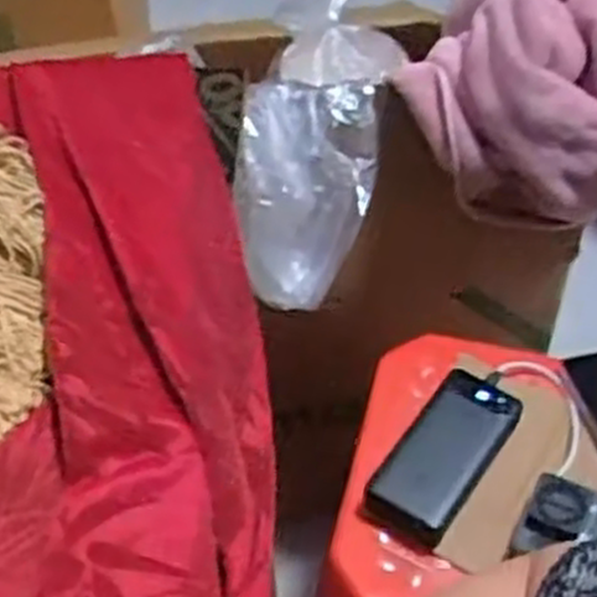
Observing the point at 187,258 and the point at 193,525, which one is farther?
the point at 187,258

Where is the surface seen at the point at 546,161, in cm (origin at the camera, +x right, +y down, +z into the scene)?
(21.4, -11.8, 83.4)

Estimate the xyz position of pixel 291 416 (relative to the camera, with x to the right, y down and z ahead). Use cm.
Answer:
(-0.8, 14.0, 115.1)

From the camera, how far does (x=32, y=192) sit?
20.65 inches

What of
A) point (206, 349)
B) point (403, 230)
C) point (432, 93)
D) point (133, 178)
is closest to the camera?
point (206, 349)

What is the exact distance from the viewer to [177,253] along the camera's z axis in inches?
20.64

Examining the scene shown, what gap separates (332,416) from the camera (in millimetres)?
1157

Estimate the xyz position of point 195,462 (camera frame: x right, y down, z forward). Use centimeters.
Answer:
(-4.7, 7.6, 44.8)

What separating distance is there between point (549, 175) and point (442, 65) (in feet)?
0.444

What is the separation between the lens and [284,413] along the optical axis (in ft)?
3.776

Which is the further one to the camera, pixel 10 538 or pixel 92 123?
pixel 92 123

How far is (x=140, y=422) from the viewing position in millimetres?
452

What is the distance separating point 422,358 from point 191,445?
1.618 feet

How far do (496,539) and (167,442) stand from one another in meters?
0.488

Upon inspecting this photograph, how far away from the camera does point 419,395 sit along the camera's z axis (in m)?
0.905

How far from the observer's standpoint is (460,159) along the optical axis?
855 mm

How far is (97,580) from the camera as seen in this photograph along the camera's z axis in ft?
1.333

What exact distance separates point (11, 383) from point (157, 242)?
0.357 feet

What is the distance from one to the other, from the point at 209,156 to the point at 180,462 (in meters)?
0.207

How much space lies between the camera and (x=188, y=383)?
0.475 metres

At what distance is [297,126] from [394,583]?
0.388 metres

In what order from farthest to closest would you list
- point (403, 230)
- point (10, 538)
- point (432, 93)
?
point (403, 230)
point (432, 93)
point (10, 538)

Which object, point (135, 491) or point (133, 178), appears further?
point (133, 178)
